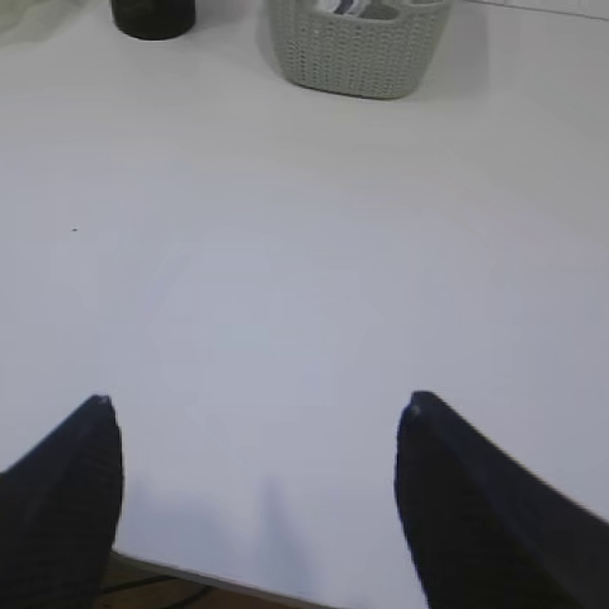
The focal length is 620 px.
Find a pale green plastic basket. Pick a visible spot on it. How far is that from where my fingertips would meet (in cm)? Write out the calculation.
Where the fingertips would meet: pixel (256, 410), depth ≈ 12.1 cm
Pale green plastic basket: pixel (338, 53), depth ≈ 50.3 cm
Ahead = object depth - fingertip depth = 50.3 - 12.1 = 38.2 cm
Right of the fingertips ≈ 6.2 cm
Down from the fingertips ≈ -20.8 cm
Distance = √(ahead² + right² + down²) = √(38.2² + 6.2² + (-20.8)²) = 43.9 cm
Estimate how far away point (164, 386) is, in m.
0.36
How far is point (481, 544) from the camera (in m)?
0.08
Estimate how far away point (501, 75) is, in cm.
56.4
